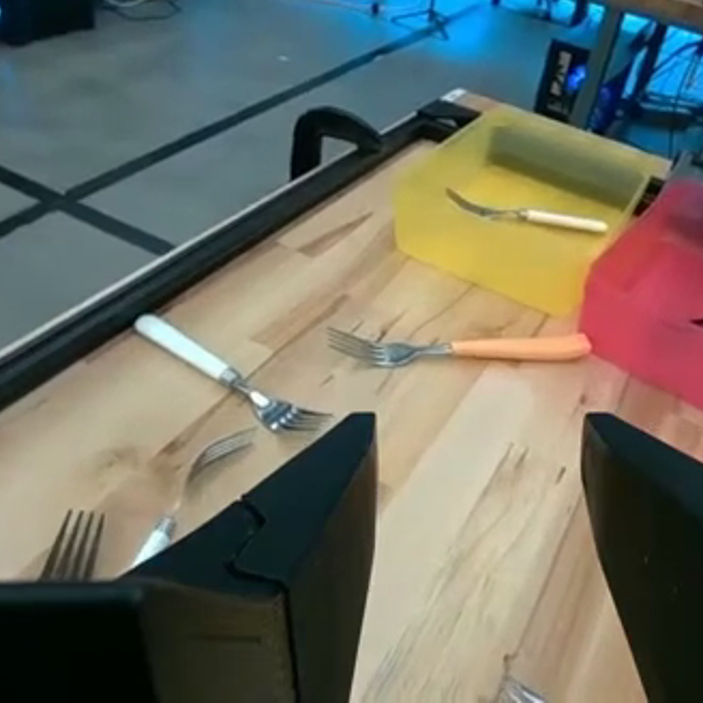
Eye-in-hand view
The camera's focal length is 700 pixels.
Operator: Sliding the orange-handled fork @ column 545, row 348 straight sideways out of the frame, which way is the shorter trip, right or left?
Options: right | left
Robot: right
Operator: Slicing the image top to bottom at a point between the orange-handled fork @ column 545, row 348 and the dark fork @ column 73, row 551, would the orange-handled fork @ column 545, row 348 be in the right or left half?
Options: left | right
Robot: right
Operator: Which way should the camera pan to bring the dark fork @ column 73, row 551 to the centre of the view, right or left?
Options: right | left
Robot: left
Operator: For a time-of-flight sensor at the lens, would the dark fork @ column 73, row 551 or the orange-handled fork @ column 545, row 348 return its echo later? Answer the dark fork @ column 73, row 551 or the orange-handled fork @ column 545, row 348.
Options: the dark fork | the orange-handled fork
Robot: the orange-handled fork
Operator: To make 'the orange-handled fork @ column 545, row 348 is ___ the camera than the dark fork @ column 73, row 551' true, which would you put in the blank, farther from or closer to?
Options: closer to | farther from
Robot: farther from
